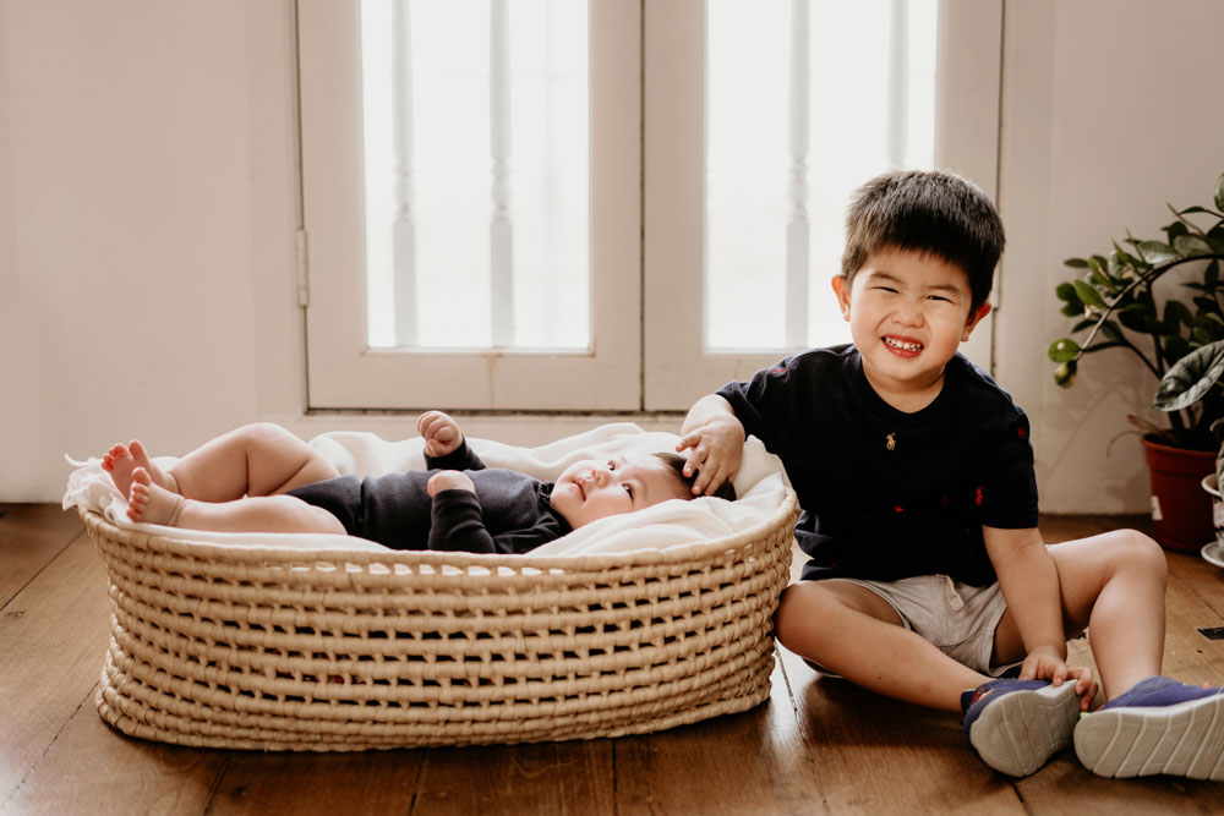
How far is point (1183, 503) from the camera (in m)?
1.937
